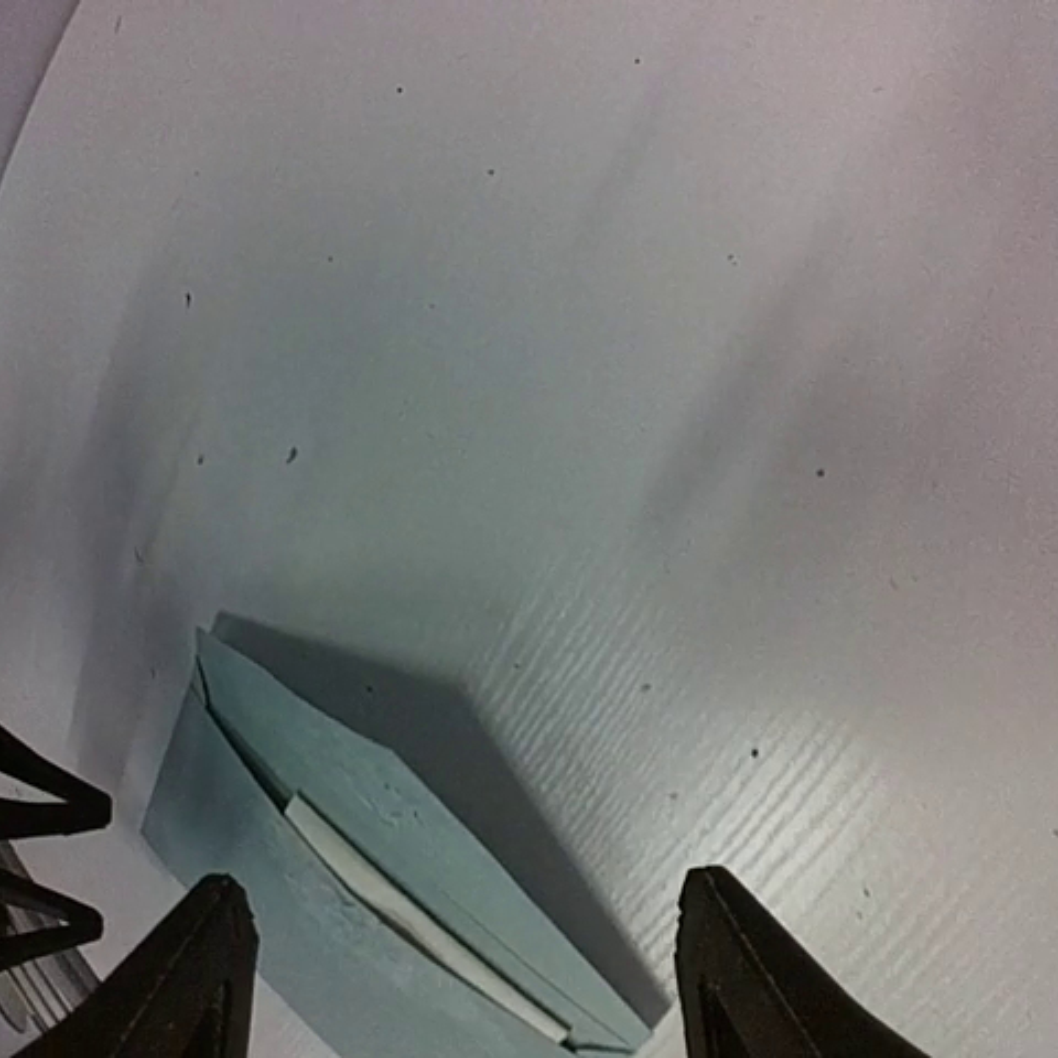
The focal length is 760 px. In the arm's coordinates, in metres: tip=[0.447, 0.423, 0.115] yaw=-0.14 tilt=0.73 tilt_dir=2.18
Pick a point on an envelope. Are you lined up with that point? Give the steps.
Envelope: pixel (333, 884)
Where the gripper would land, going straight down: (691, 740)
Offset right in the image ≈ -0.131 m
Offset up in the image ≈ -0.070 m
Image right, in the arm's axes = (cos(yaw), sin(yaw)) = (cos(-0.14), sin(-0.14)) = (0.990, -0.140)
Image up, in the arm's axes = (-sin(yaw), cos(yaw)) = (0.140, 0.990)
Move = offset right × image right + offset up × image up = -0.131 × (0.990, -0.140) + (-0.070) × (0.140, 0.990) = (-0.139, -0.051) m
New position = tip + move = (0.447, 0.423) + (-0.139, -0.051) = (0.308, 0.372) m
Length of the move = √((-0.139)² + (-0.051)²) = 0.148 m
Lined up (within 0.02 m)? 0.148 ≥ 0.02, so no
